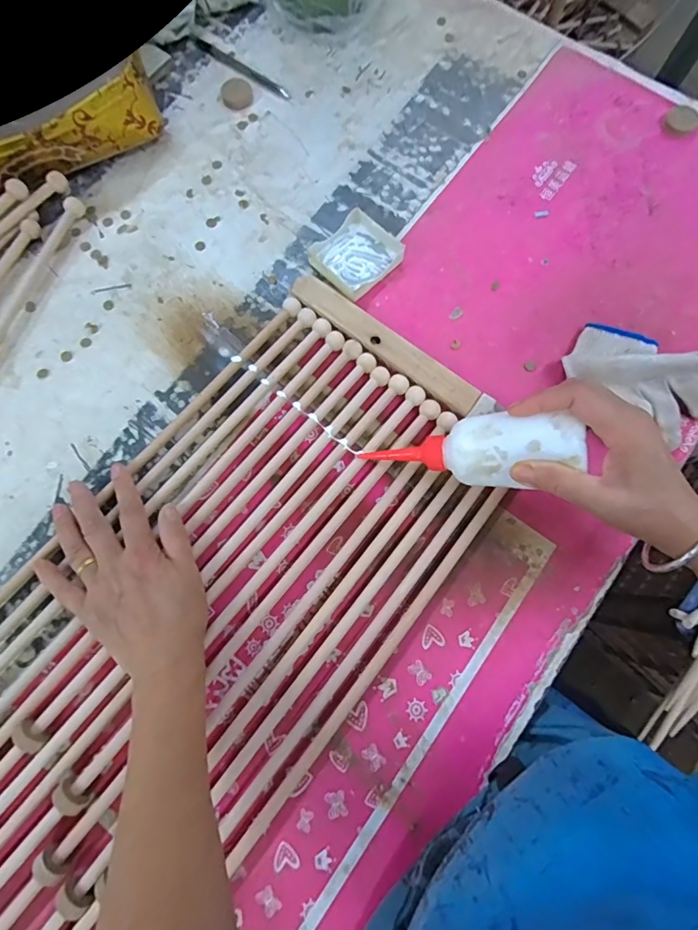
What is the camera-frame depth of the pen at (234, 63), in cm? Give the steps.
Edges: (190, 36), (290, 97)
Real size parallel to the image plane: about 13.8 cm
Apparent size = sqrt((290 - 190)^2 + (97 - 36)^2) = 117 px
Focal length: about 450 px
Distance from the camera = focal length * real size / apparent size = 450 * 13.8 / 117 = 53.1 cm
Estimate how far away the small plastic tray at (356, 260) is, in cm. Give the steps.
Edges: (329, 282), (383, 228)
Real size parallel to the image plane: about 8.0 cm
Apparent size = sqrt((383 - 329)^2 + (282 - 228)^2) = 76 px
Distance from the camera = focal length * real size / apparent size = 450 * 8.0 / 76 = 47.4 cm
